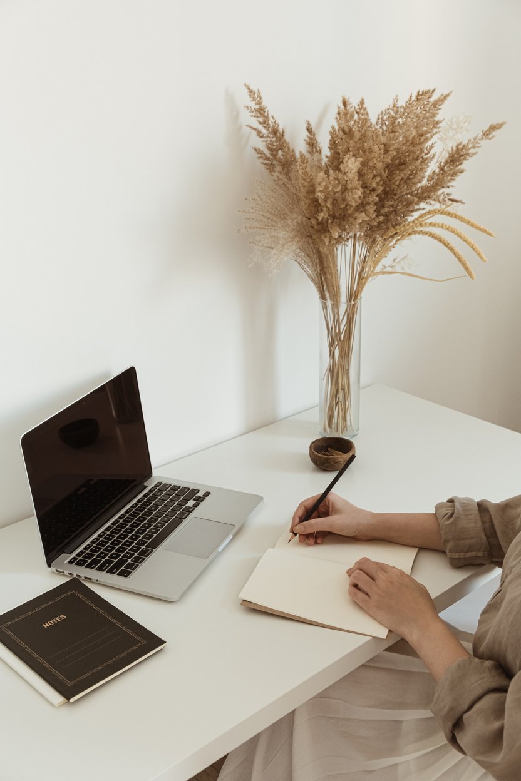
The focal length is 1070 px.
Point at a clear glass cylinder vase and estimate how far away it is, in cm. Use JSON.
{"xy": [339, 368], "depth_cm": 194.2}
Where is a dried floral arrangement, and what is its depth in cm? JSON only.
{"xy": [357, 206], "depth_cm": 171.6}
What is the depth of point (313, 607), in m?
1.50
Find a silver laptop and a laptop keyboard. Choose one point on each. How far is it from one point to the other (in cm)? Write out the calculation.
Silver laptop: at (122, 500), depth ~ 173.3 cm
Laptop keyboard: at (138, 530), depth ~ 166.8 cm
Difference across the image ~ 5.3 cm
Depth difference = 173.3 - 166.8 = 6.5 cm
Total distance = sqrt(difference across the image**2 + depth difference**2) = sqrt(5.3**2 + 6.5**2) = 8.4 cm
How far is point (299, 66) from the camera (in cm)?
188.9
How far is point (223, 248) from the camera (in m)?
1.89
